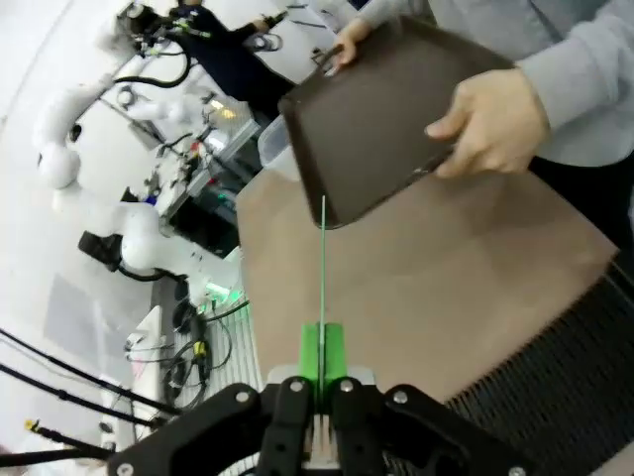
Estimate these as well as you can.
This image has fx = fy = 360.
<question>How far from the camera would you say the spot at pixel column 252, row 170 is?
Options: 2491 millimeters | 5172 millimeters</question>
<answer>2491 millimeters</answer>
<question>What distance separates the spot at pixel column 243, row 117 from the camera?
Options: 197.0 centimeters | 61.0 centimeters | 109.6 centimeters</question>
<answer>197.0 centimeters</answer>
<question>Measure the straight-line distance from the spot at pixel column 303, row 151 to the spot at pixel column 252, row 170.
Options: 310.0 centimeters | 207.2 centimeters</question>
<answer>207.2 centimeters</answer>
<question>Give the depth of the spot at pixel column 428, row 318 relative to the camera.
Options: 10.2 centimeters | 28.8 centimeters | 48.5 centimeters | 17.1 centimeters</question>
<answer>48.5 centimeters</answer>
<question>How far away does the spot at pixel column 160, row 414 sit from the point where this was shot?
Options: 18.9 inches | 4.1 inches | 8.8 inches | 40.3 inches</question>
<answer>40.3 inches</answer>
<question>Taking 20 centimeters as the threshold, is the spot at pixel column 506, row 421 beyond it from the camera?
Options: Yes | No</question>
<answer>Yes</answer>
